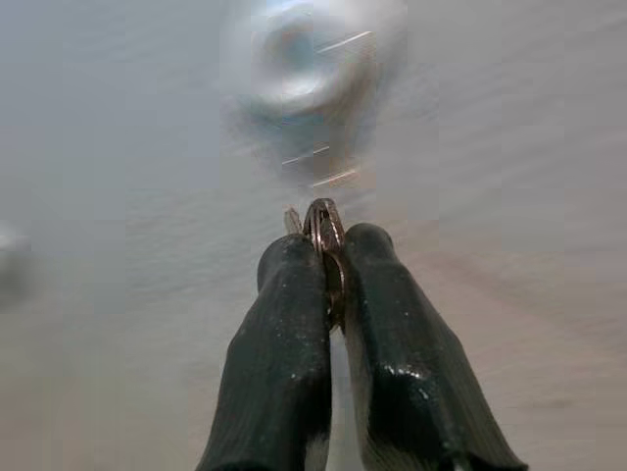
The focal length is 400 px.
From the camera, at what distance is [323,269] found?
3.30 inches

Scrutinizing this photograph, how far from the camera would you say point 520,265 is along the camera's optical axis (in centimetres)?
11.4

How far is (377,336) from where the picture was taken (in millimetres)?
64

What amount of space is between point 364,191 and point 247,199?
0.04 meters

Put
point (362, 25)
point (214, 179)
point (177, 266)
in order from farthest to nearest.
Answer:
1. point (177, 266)
2. point (214, 179)
3. point (362, 25)

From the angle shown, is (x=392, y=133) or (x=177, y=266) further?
(x=177, y=266)

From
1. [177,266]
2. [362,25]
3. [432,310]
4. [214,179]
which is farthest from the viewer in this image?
[177,266]

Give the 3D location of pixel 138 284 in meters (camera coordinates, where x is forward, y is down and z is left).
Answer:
(0.178, 0.024, 0.079)

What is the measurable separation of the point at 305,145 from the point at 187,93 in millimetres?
41

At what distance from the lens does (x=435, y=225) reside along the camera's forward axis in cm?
11.8

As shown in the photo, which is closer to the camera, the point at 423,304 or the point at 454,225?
the point at 423,304

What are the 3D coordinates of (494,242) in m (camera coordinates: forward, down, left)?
(0.115, 0.004, -0.052)

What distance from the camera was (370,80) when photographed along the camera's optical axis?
11.3cm

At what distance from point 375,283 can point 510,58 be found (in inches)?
2.81

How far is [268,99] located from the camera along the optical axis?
11.8cm

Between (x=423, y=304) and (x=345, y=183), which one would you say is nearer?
(x=423, y=304)

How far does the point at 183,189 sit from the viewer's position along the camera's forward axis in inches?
5.72

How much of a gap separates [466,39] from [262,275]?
0.08 meters

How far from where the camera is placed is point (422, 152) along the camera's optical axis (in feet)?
0.38

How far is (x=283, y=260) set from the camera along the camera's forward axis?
8.4cm

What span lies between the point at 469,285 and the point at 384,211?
34mm

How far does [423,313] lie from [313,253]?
3.1 centimetres

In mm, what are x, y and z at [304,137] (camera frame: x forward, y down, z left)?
(121, -28, 3)
